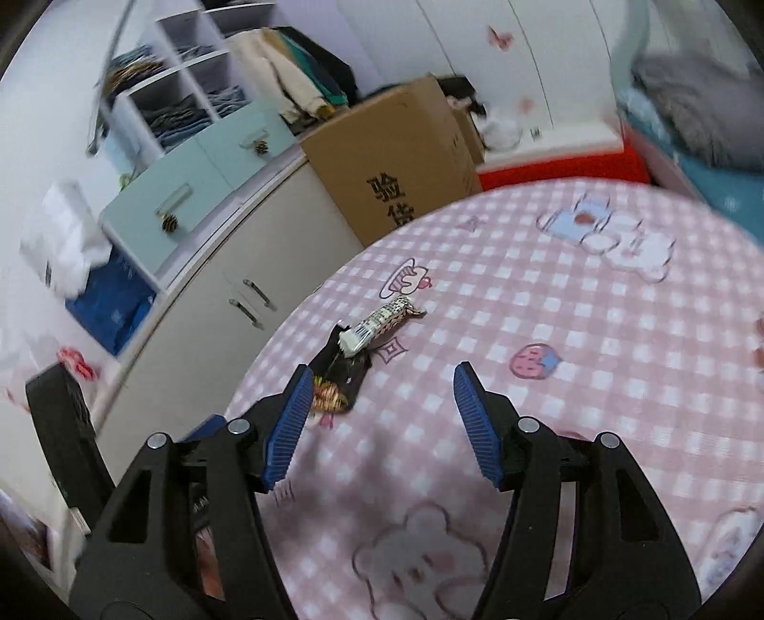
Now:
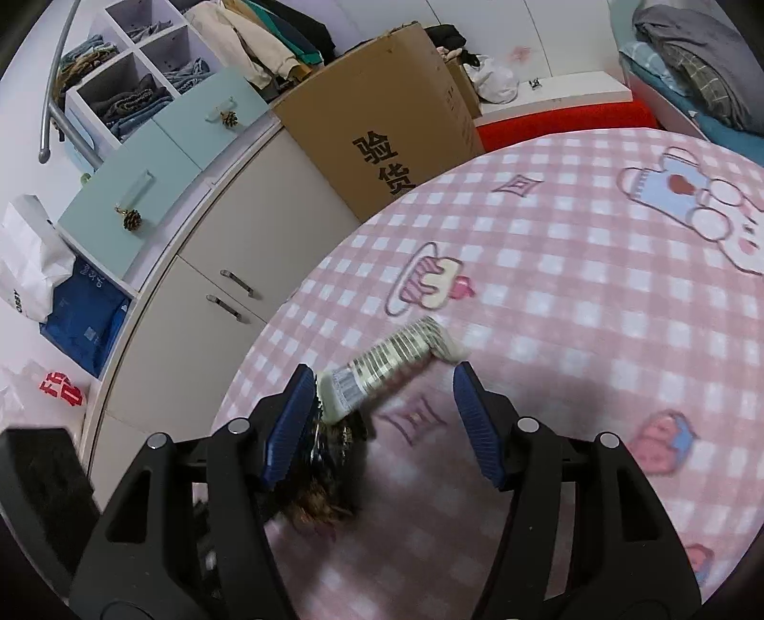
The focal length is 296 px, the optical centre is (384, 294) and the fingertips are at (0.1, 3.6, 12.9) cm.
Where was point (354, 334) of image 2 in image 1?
[359, 310]
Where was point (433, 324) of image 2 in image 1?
[407, 300]
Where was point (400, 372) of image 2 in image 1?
[384, 323]
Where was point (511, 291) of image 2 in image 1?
[452, 283]
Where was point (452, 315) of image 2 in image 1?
[417, 297]
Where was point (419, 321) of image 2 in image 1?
[398, 299]
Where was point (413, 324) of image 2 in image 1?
[395, 301]
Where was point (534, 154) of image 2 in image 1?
[488, 202]
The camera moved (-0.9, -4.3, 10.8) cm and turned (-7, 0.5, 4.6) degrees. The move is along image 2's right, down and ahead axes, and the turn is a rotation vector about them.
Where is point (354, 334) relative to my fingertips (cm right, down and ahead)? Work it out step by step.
In image 1: (359, 310)
Lens distortion: small
Without the rotation = (359, 310) rotated by (7, -0.5, -4.6) degrees = (356, 276)
Disparity in y = 276 - 334 = -58 px
Pixels from centre = 276 - 294 = -18 px
Depth = (focal length * move down - pixels from centre * move ahead) / disparity = (296 * (-4.3) - (-18) * 10.8) / (-58) = (-1272.8 - (-194.4)) / (-58) = -1078.4 / (-58) = 18.6 cm
Right of the camera = (x - centre x) * depth / focal length = (354 - 384) * 18.6 / 296 = -1.9 cm
Down from the camera = (y - centre y) * depth / focal length = (334 - 294) * 18.6 / 296 = 2.5 cm
From the fingertips = (right, down, depth) - fingertips = (-1.9, 2.5, 18.6) - (0.1, 3.6, 12.9) = (-2.0, -1.1, 5.7) cm
Is that point where the fingertips would close? no
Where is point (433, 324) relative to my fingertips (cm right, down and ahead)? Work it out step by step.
In image 1: (407, 300)
Lens distortion: small
Without the rotation = (407, 300) rotated by (7, -0.5, -4.6) degrees = (403, 262)
Disparity in y = 262 - 324 = -62 px
Pixels from centre = 262 - 294 = -32 px
Depth = (focal length * move down - pixels from centre * move ahead) / disparity = (296 * (-4.3) - (-32) * 10.8) / (-62) = (-1272.8 - (-345.6)) / (-62) = -927.2 / (-62) = 15.0 cm
Right of the camera = (x - centre x) * depth / focal length = (433 - 384) * 15.0 / 296 = 2.5 cm
Down from the camera = (y - centre y) * depth / focal length = (324 - 294) * 15.0 / 296 = 1.5 cm
From the fingertips = (right, down, depth) - fingertips = (2.5, 1.5, 15.0) - (0.1, 3.6, 12.9) = (2.4, -2.1, 2.1) cm
Is that point where the fingertips would close? no
